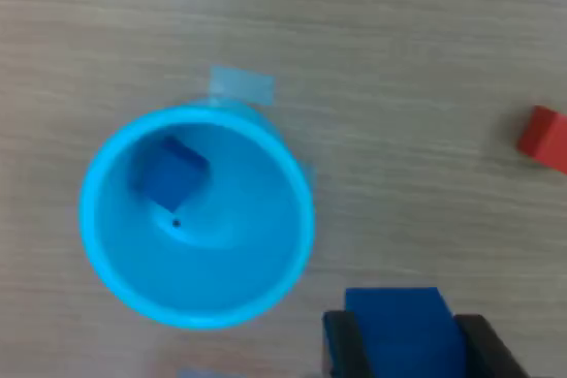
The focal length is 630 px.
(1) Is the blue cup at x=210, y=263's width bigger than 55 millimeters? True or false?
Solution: true
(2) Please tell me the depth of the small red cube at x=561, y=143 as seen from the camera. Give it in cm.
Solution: Around 30.8 centimeters.
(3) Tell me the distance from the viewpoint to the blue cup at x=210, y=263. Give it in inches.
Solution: Depth: 12.8 inches.
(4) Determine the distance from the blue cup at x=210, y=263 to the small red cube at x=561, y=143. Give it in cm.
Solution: I'd say 18.4 centimeters.
